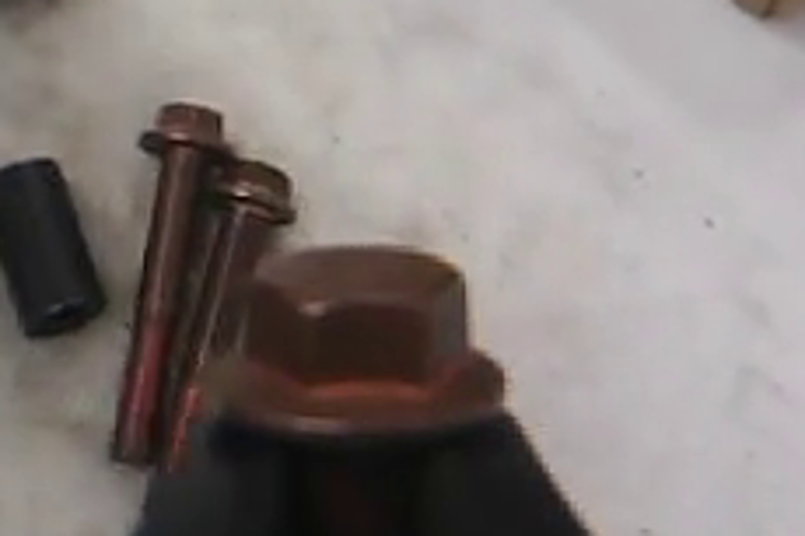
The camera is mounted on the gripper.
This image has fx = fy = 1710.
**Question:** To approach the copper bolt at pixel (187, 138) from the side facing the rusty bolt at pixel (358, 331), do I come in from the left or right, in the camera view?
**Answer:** Right

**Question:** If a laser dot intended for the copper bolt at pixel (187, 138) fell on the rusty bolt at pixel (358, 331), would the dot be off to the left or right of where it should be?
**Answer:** Right

